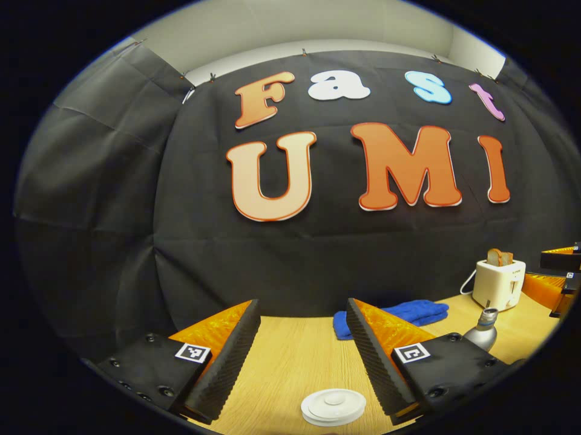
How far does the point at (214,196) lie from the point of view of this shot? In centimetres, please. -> roughly 65.9 cm
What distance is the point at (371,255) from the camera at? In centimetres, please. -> roughly 53.7 cm
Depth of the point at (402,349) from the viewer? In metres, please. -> roughly 0.057 m
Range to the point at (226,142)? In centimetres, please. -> roughly 67.2 cm
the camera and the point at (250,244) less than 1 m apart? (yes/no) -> yes
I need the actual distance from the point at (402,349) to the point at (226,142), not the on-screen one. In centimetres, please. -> roughly 79.1 cm
